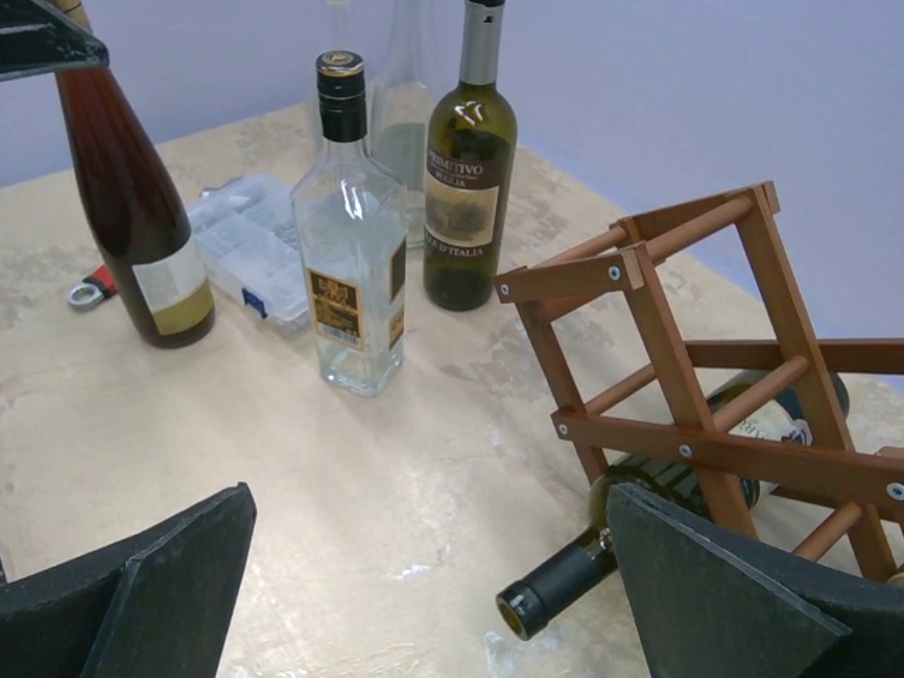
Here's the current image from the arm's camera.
Ignoring the half of the frame that the part of the wine rack at <889, 486> is in, which half remains to look at, left or right? left
Turning the photo upside down by spinning it 180 degrees, on which side would the wine bottle at <136, 212> appear, left or right? right
